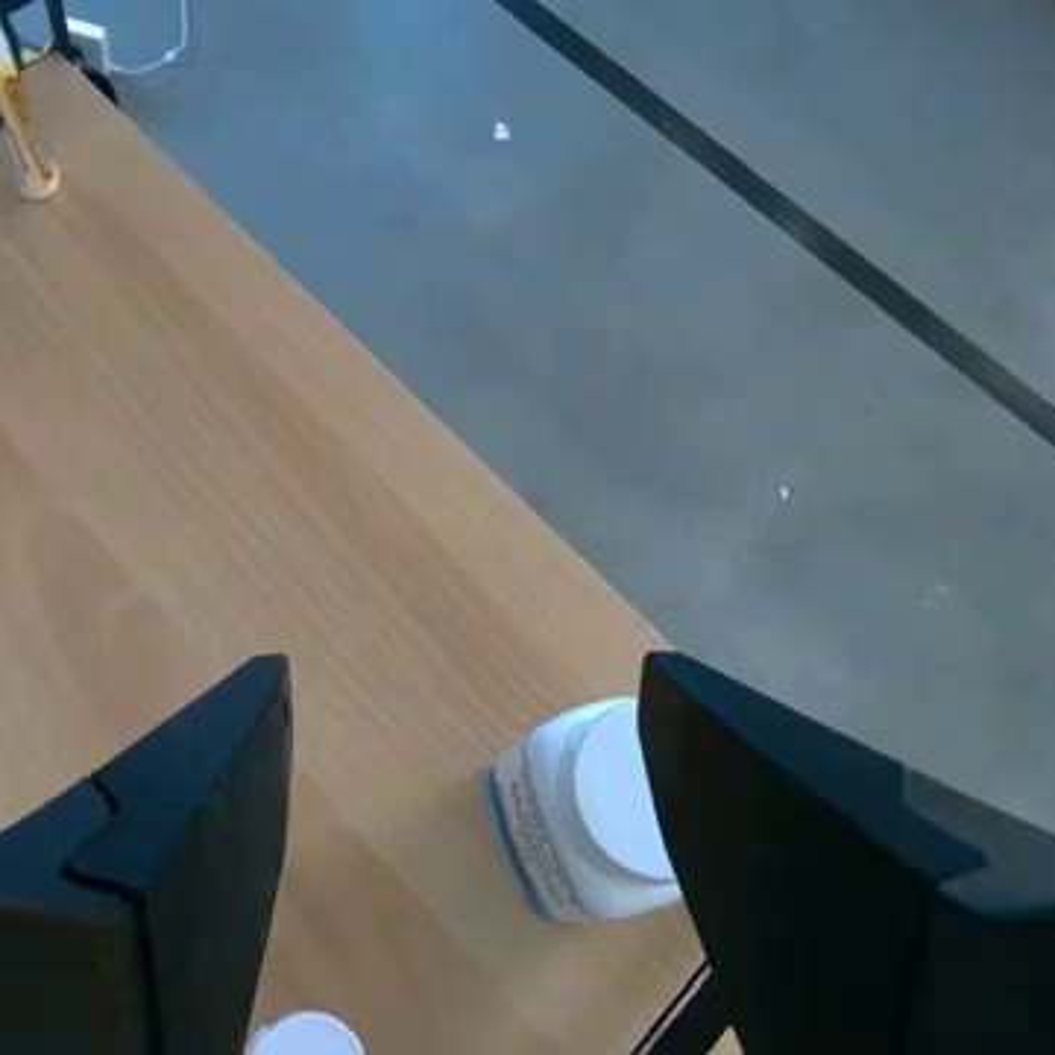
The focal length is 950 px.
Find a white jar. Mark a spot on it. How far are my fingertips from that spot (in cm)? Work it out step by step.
Where the fingertips would meet: at (485, 693), depth ≈ 10.9 cm
White jar: at (569, 792), depth ≈ 21.1 cm
Forward = object depth − fingertip depth = 21.1 − 10.9 = 10.2 cm
Right of the fingertips ≈ 2.9 cm
Down from the fingertips ≈ 3.9 cm
Straight-line distance = √(forward² + right² + down²) = √(10.2² + 2.9² + 3.9²) = 11.3 cm
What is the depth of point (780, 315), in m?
1.68
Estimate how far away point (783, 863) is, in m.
0.07
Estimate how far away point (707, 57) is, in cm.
191.1
